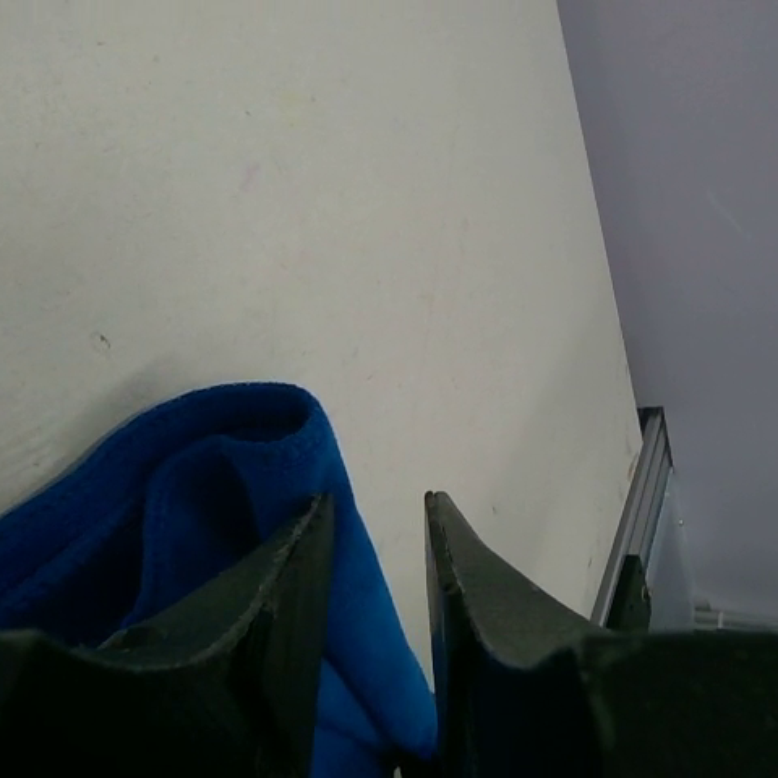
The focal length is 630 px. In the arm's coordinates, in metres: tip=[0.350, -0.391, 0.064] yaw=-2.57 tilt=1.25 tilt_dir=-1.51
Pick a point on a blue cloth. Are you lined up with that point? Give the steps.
Blue cloth: at (198, 478)
Going straight down, the gripper lands at: (224, 494)
Gap right in the image ≈ -0.024 m
Gap up in the image ≈ 0.003 m
Image right, in the arm's axes = (cos(yaw), sin(yaw)) = (cos(-2.57), sin(-2.57)) = (-0.841, -0.541)
Image up, in the arm's axes = (-sin(yaw), cos(yaw)) = (0.541, -0.841)
Move = gap right × image right + gap up × image up = -0.024 × (-0.841, -0.541) + 0.003 × (0.541, -0.841) = (0.022, 0.010) m
New position = tip + move = (0.350, -0.391) + (0.022, 0.010) = (0.372, -0.381) m
Distance to move = √(0.022² + 0.010²) = 0.024 m
Lined up (within 0.02 m)? 0.024 ≥ 0.02, so no
